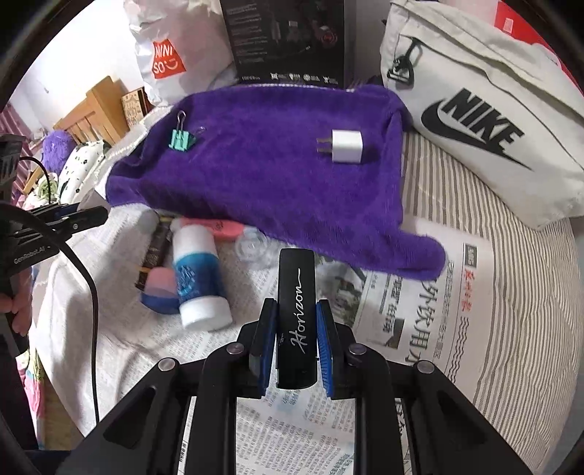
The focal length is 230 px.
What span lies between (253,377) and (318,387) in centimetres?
8.2

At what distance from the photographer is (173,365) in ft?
0.207

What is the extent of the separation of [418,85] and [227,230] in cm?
26.2

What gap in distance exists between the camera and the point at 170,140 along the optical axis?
0.270m

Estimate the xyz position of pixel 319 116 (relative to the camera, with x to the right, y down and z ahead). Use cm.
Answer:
(2.9, -17.2, 25.3)

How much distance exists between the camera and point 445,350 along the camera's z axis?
0.412 ft

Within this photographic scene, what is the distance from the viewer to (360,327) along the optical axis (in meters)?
0.145

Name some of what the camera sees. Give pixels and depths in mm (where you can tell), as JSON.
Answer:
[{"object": "blue-and-white bottle", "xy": [199, 281], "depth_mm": 137}, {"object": "clear cap", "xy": [250, 247]}, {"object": "striped bedsheet", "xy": [511, 256]}]

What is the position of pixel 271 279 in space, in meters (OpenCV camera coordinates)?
(-0.020, 0.023, 0.169)

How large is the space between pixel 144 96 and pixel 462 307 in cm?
97.4

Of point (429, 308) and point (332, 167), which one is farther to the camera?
point (332, 167)

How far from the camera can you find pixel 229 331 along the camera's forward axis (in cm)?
15.2

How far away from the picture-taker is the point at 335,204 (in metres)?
0.189

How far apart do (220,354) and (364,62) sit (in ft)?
1.573

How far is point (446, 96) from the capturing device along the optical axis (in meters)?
0.160

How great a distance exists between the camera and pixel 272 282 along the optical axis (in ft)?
0.551

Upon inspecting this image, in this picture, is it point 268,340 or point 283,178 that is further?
point 283,178

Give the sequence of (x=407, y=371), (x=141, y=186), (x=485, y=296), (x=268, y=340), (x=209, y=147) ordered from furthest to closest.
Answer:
(x=209, y=147)
(x=141, y=186)
(x=485, y=296)
(x=268, y=340)
(x=407, y=371)
